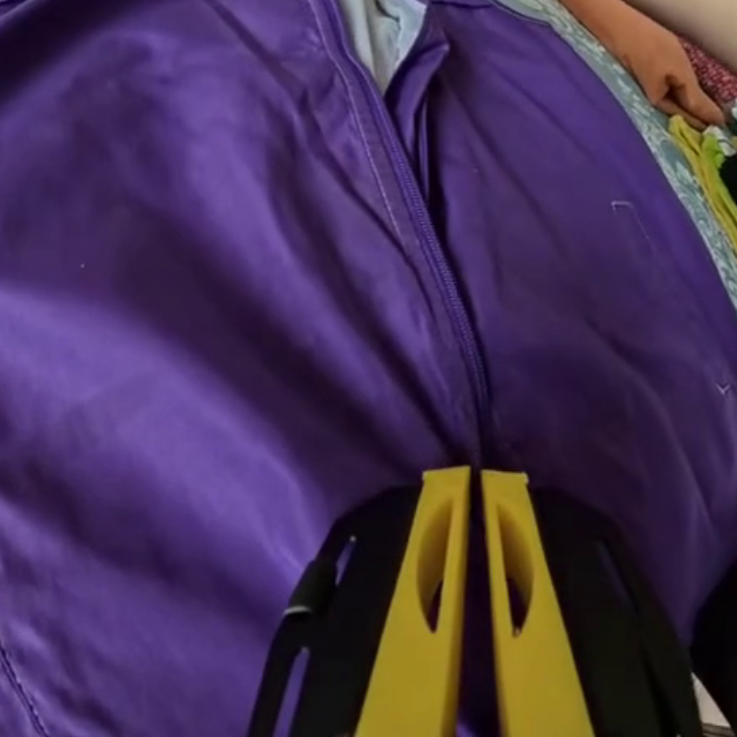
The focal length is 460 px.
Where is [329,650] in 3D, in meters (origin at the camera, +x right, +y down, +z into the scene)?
(-0.009, 0.047, 0.069)

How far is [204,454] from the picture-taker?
0.128 metres

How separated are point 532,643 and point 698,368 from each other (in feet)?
0.875

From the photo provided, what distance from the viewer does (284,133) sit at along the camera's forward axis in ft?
0.590

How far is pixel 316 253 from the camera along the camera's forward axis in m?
0.164

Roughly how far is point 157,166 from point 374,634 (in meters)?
0.179

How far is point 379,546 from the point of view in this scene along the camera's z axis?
0.093 m

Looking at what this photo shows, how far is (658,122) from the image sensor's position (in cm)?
43.6

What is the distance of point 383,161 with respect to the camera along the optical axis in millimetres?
191

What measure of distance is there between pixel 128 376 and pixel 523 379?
0.145 metres

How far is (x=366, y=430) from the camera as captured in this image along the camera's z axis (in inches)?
6.09

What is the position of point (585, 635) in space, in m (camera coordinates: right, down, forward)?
(0.036, 0.045, 0.062)

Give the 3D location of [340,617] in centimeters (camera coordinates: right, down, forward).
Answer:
(-0.7, 4.5, 7.6)

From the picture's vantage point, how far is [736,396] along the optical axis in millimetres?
259

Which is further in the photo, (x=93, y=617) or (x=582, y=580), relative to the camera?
(x=93, y=617)

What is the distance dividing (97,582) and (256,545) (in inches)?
1.85

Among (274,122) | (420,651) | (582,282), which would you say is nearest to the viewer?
(420,651)

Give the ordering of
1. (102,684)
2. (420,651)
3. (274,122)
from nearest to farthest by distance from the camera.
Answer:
(420,651), (102,684), (274,122)

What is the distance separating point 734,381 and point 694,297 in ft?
0.230

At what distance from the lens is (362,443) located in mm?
151

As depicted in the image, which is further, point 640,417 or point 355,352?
point 640,417

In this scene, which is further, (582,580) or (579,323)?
(579,323)

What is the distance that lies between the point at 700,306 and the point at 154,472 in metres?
0.349
